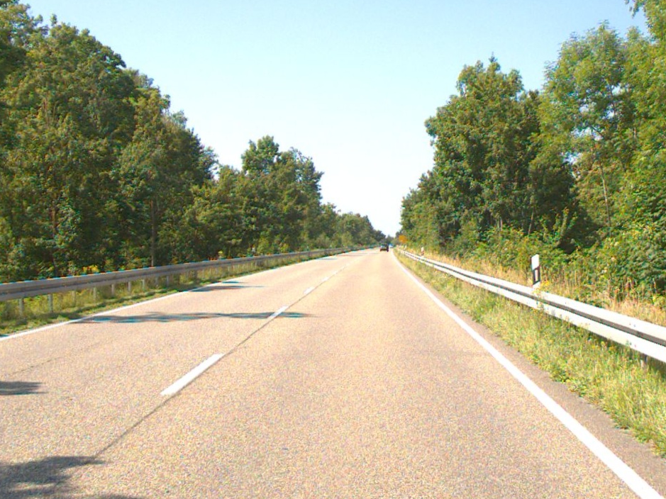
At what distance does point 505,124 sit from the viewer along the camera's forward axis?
2146 inches

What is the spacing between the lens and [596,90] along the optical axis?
3382cm

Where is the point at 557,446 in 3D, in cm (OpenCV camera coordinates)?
(173, 145, 878)

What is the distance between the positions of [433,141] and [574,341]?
62.9 m

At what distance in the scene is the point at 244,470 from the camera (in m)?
7.95

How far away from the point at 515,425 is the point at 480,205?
55.0 m

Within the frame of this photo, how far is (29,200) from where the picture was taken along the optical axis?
44776 millimetres

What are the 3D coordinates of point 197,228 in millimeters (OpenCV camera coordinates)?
(-8310, -1237, 71094)

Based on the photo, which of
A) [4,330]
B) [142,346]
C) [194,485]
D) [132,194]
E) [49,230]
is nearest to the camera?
[194,485]

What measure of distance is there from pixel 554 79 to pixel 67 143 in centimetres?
1877

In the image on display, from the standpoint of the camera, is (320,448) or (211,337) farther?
(211,337)

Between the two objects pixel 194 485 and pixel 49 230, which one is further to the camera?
pixel 49 230

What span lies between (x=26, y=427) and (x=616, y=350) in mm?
6899

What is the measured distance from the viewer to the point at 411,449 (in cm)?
864

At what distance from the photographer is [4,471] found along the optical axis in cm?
790

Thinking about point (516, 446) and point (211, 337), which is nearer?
point (516, 446)

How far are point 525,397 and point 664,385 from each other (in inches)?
59.4

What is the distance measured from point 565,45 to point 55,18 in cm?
5045

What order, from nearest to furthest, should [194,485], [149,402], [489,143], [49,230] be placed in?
[194,485]
[149,402]
[49,230]
[489,143]

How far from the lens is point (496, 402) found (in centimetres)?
1123

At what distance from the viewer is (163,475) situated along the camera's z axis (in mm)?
7731

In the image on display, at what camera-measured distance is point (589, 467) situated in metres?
7.93

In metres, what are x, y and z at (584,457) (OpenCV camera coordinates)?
(1.83, 1.45, 8.28)
